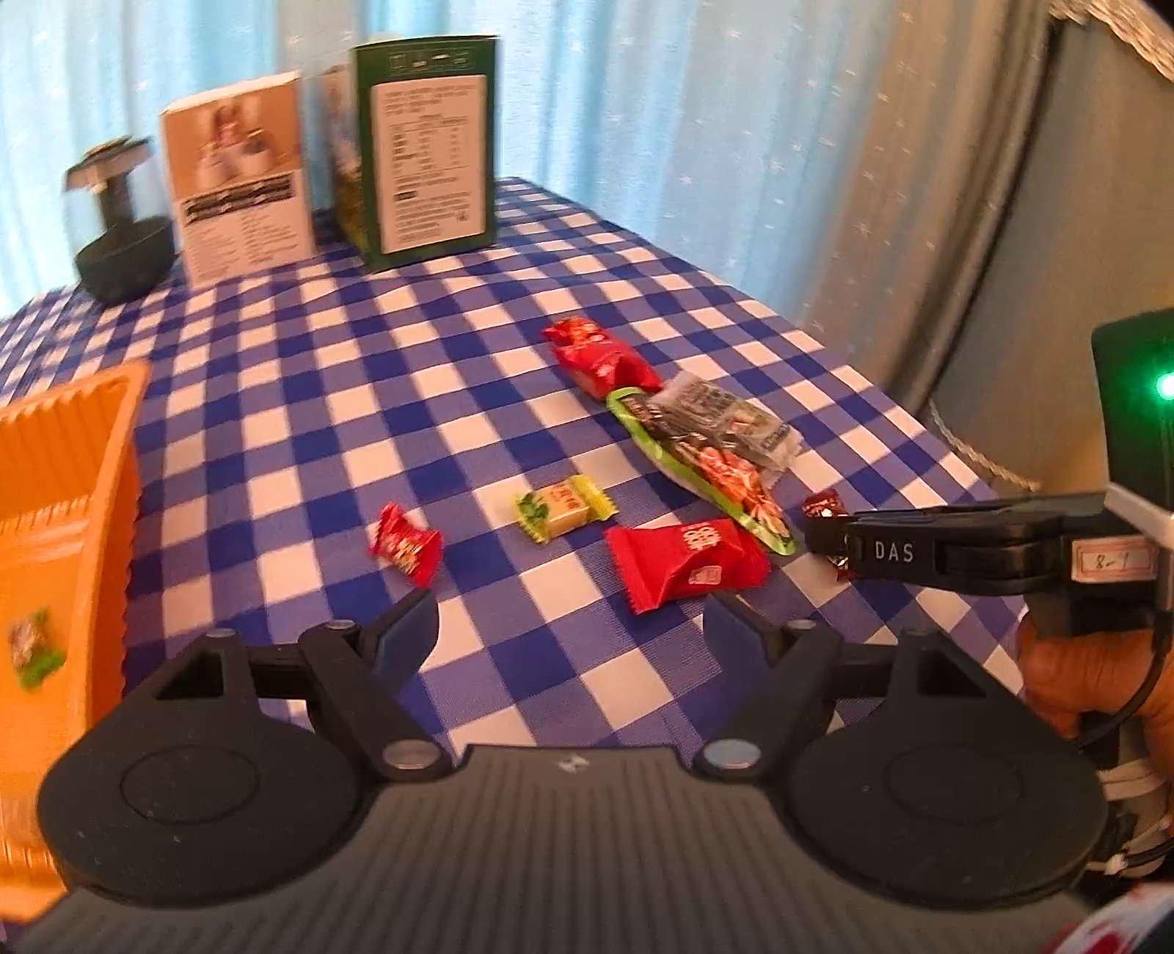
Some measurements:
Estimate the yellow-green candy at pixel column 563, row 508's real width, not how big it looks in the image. 2.5 cm
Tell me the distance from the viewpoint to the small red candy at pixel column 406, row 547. 22.1 cm
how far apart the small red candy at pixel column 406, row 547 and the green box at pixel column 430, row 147 34.6 cm
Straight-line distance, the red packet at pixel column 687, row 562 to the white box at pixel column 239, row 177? 48.7 cm
